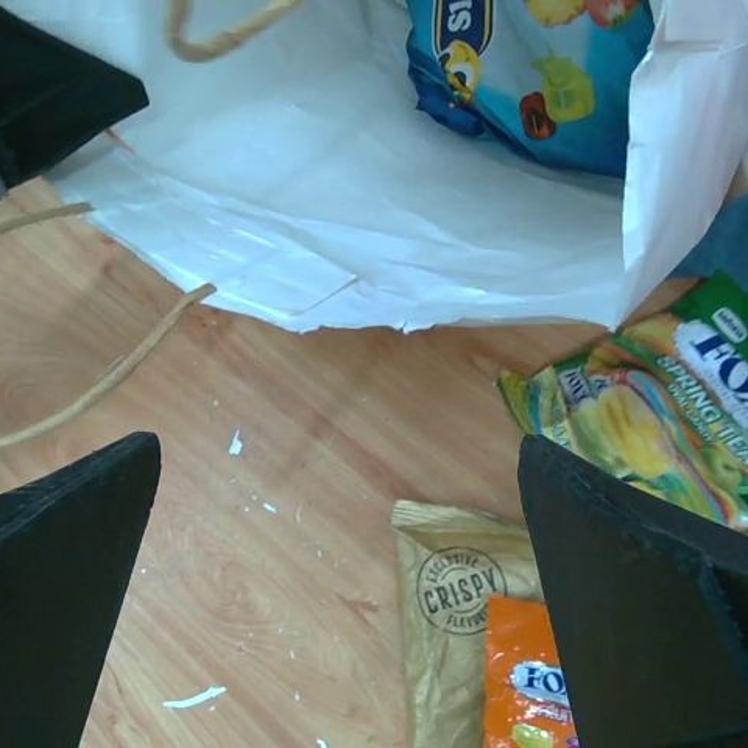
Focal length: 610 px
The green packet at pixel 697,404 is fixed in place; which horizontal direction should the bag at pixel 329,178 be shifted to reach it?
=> Right.
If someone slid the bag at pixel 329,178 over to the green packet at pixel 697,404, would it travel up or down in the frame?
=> Down.
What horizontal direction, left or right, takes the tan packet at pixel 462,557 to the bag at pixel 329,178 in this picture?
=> Left.
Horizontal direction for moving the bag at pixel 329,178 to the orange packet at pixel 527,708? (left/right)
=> Right.
